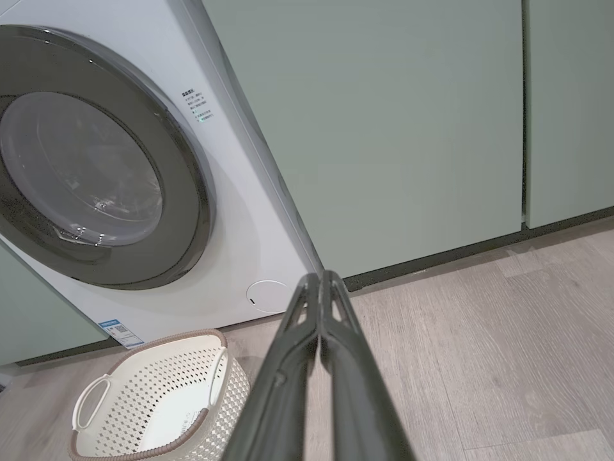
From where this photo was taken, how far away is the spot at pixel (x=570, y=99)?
The distance from the camera to the spot at pixel (x=570, y=99) is 47.3 centimeters.
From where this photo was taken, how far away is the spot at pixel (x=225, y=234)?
The distance from the camera to the spot at pixel (x=225, y=234) is 63.9 centimeters.
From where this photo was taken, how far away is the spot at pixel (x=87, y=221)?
The distance from the camera to the spot at pixel (x=87, y=221) is 67.8 centimeters.
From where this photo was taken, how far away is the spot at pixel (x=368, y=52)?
The distance from the camera to the spot at pixel (x=368, y=52) is 44.9 centimeters.
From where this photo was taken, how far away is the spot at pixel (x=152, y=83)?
The distance from the camera to the spot at pixel (x=152, y=83) is 48.0 centimeters.
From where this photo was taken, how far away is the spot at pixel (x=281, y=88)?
The distance from the camera to the spot at pixel (x=281, y=88) is 48.1 centimeters.
